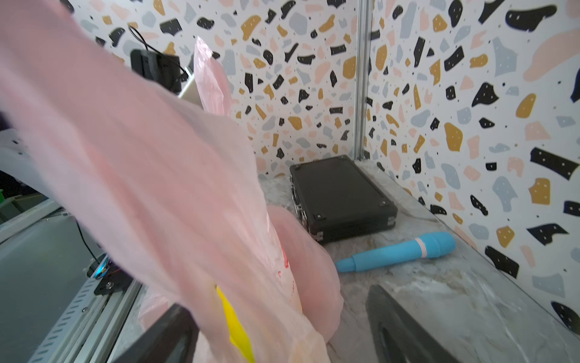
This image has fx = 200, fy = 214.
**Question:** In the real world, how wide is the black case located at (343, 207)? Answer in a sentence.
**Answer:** The real-world width of the black case located at (343, 207) is close to 0.220 m.

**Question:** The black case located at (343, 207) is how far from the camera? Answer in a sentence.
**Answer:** From the viewpoint of this photo, the black case located at (343, 207) is 0.479 m away.

